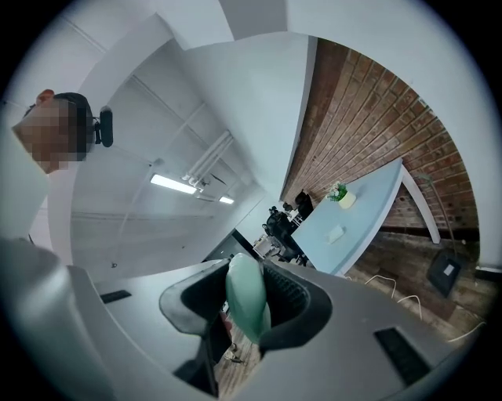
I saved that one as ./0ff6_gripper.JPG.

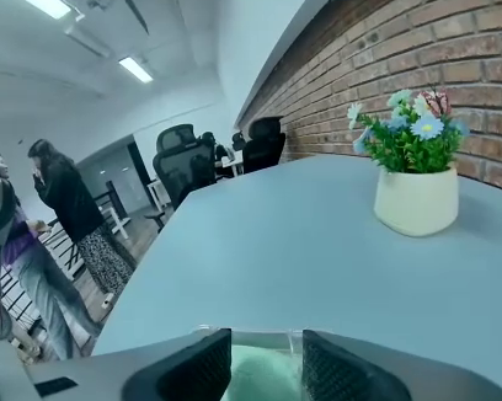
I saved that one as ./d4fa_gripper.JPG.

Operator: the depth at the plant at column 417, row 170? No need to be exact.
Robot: 0.2 m
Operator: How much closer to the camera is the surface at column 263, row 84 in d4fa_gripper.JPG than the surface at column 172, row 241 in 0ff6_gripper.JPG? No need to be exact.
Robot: 2.4 m
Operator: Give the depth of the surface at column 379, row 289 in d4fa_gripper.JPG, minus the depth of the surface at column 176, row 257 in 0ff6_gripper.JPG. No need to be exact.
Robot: -4.2 m
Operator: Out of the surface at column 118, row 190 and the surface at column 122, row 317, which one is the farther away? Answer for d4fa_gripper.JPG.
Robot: the surface at column 118, row 190
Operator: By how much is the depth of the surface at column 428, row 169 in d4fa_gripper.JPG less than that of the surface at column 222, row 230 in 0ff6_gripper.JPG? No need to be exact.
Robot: 5.4 m
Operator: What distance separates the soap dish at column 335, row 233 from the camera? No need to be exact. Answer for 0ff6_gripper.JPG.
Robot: 0.6 m
